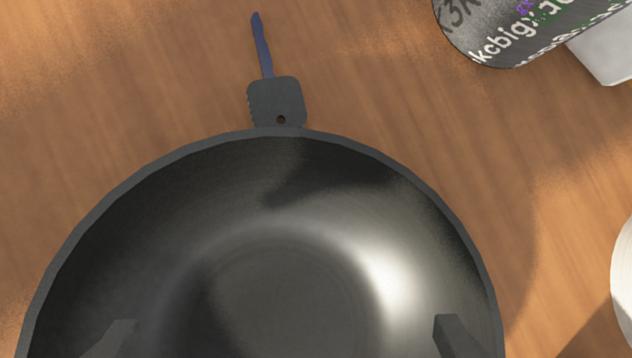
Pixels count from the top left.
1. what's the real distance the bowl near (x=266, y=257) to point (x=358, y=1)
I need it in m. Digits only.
0.123
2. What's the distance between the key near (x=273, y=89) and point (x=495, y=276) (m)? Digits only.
0.128
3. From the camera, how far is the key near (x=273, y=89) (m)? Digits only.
0.163
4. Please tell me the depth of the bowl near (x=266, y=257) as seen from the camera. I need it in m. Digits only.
0.152
